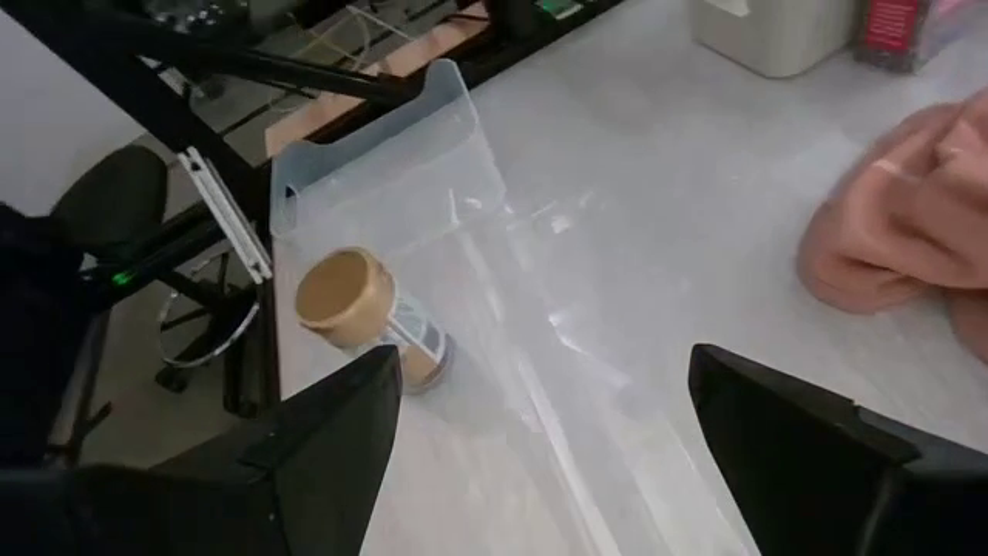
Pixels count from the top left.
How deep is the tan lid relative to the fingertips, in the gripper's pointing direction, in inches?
7.0
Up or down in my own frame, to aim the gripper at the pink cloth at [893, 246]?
down
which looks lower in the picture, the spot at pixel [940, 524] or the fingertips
The spot at pixel [940, 524].
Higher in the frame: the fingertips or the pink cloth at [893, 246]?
The pink cloth at [893, 246].
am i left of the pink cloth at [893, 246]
Yes.
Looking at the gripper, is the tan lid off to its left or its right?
left
